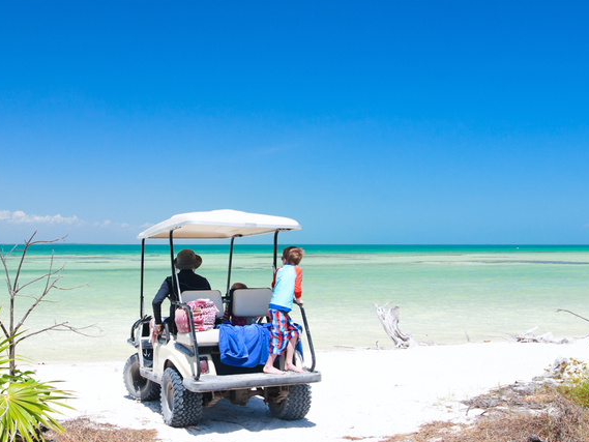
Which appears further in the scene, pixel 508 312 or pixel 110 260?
pixel 110 260

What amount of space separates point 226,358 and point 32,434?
2.29m

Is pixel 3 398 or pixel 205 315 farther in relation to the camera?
pixel 205 315

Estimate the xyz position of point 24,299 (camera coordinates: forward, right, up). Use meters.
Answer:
(19.53, -8.51, -2.49)

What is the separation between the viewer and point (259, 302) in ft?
23.4

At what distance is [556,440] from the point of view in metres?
5.77

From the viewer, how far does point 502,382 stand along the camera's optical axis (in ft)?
29.1

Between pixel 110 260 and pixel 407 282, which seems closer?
pixel 407 282

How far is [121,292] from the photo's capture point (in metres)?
23.8

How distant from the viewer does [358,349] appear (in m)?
12.6

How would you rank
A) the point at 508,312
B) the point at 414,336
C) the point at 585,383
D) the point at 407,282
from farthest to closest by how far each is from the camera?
the point at 407,282
the point at 508,312
the point at 414,336
the point at 585,383

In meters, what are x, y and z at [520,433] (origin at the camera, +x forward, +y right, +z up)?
(6.15, 2.01, -1.94)

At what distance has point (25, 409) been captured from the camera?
4509 mm

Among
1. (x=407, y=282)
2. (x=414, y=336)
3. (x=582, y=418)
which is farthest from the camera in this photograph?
(x=407, y=282)

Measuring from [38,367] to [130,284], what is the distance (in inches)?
698

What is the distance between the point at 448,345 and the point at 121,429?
8055 mm

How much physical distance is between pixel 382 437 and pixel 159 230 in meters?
3.09

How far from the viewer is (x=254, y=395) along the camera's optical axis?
763 cm

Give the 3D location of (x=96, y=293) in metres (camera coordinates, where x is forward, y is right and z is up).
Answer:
(23.31, -7.36, -2.71)

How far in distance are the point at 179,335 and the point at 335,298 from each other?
16531mm

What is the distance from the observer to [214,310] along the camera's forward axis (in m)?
6.88

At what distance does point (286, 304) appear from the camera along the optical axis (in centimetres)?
677

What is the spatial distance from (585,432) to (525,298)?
18883mm
